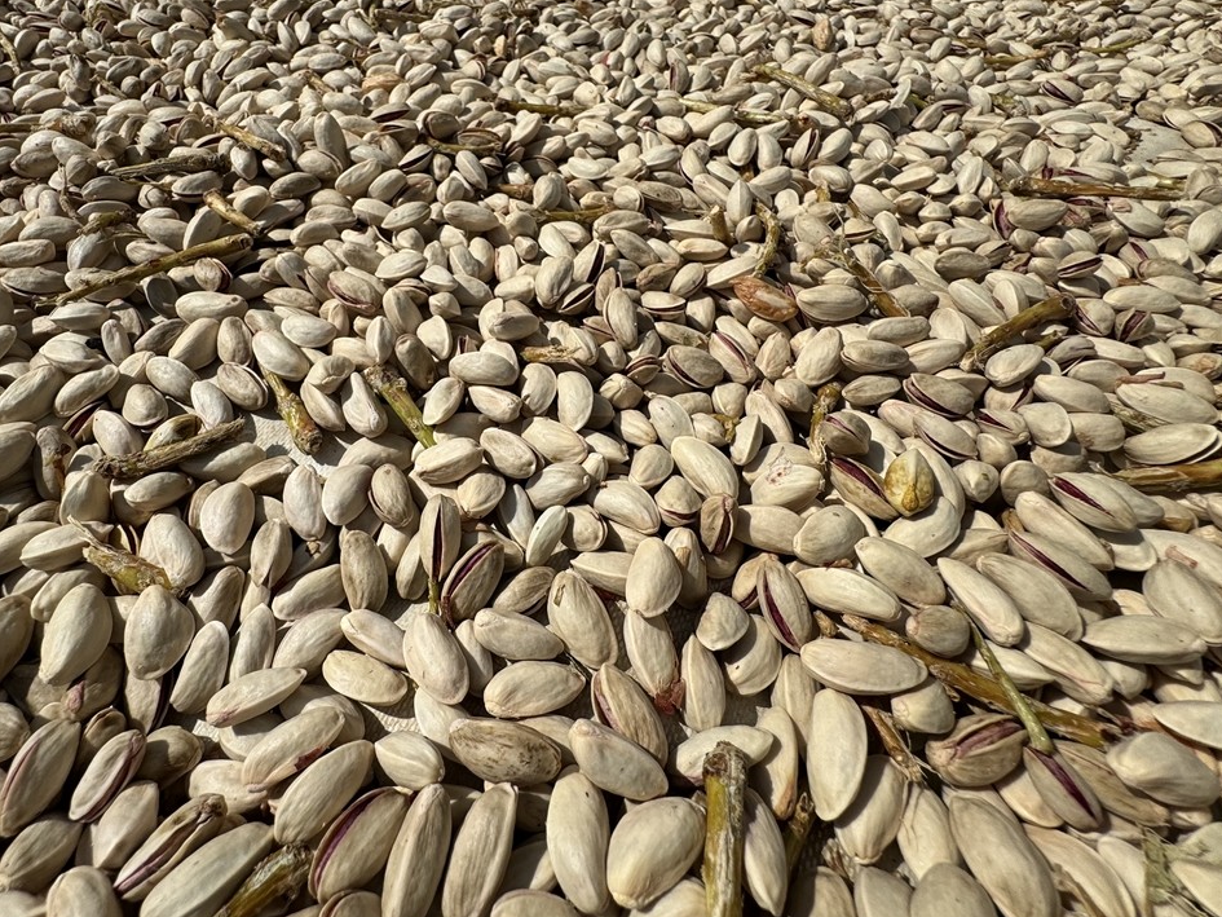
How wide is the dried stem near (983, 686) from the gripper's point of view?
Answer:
0.004 meters
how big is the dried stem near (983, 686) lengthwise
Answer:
0.051 meters
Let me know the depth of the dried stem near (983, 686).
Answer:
0.155 meters
